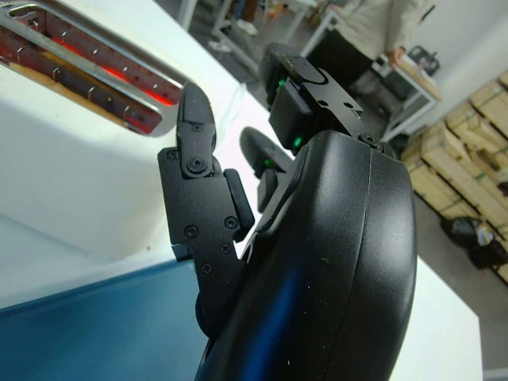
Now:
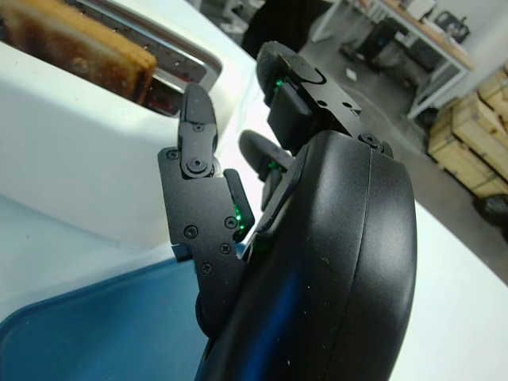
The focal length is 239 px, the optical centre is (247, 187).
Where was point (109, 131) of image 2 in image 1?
[86, 146]
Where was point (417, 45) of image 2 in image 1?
[392, 76]
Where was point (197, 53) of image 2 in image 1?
[175, 76]
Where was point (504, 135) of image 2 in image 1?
[468, 161]
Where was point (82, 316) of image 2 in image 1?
[46, 325]
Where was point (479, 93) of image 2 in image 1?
[447, 122]
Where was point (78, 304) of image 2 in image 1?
[42, 313]
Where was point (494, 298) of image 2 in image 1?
[452, 315]
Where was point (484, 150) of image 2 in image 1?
[450, 175]
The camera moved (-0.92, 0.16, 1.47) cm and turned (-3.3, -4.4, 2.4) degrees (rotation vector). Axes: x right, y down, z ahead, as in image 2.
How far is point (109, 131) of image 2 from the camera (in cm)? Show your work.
In image 1: (86, 146)
Lens distortion: small
Without the rotation = (86, 146) rotated by (3.3, 4.4, -2.4) degrees = (108, 140)
Shift in y = 140 - 131 = 9 px, too small to triangulate
Estimated depth ≈ 12.0 cm
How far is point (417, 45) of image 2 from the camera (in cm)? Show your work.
In image 1: (392, 76)
Lens distortion: small
Without the rotation = (392, 76) rotated by (3.3, 4.4, -2.4) degrees = (418, 45)
Shift in x = 418 - 417 = 1 px, too small to triangulate
Estimated depth ≈ 325.7 cm
